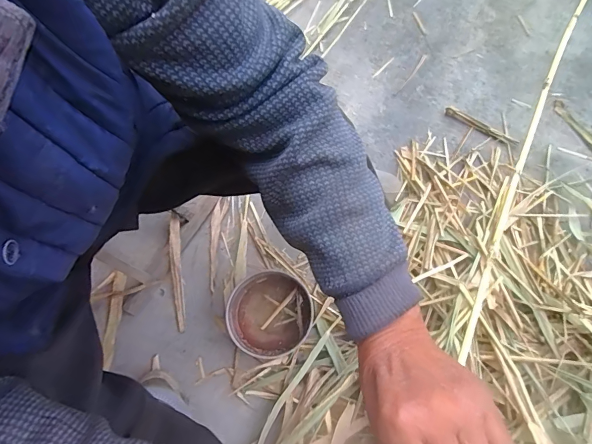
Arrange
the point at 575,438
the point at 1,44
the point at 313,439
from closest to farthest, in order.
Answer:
the point at 1,44
the point at 575,438
the point at 313,439

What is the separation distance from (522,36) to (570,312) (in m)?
0.711

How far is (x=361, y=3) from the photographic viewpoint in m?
1.012

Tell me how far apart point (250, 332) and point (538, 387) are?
0.518m

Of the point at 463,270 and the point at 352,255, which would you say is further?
the point at 463,270

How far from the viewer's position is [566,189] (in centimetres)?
80.3

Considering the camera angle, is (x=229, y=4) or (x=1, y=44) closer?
(x=1, y=44)

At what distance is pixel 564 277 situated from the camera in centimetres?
70.4

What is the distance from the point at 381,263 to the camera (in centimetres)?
29.7

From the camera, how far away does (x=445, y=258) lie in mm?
745

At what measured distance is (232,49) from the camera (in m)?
0.259

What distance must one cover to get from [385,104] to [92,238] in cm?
78.4

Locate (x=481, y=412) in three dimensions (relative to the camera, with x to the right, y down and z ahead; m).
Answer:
(0.123, 0.126, 0.249)

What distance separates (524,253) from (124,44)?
0.750 metres

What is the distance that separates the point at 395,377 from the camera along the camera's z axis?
0.264 meters

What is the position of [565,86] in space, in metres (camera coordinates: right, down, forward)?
(0.656, -0.329, 0.900)

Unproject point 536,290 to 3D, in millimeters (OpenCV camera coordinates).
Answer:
(440, 126, 680)

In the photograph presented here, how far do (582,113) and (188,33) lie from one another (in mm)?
994

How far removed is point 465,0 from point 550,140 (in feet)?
1.452

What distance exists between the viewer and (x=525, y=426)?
57.5 centimetres

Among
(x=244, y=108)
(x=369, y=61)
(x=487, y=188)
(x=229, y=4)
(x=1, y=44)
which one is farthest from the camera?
(x=369, y=61)

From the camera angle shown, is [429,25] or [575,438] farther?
[429,25]

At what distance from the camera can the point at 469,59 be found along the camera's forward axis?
0.946 metres
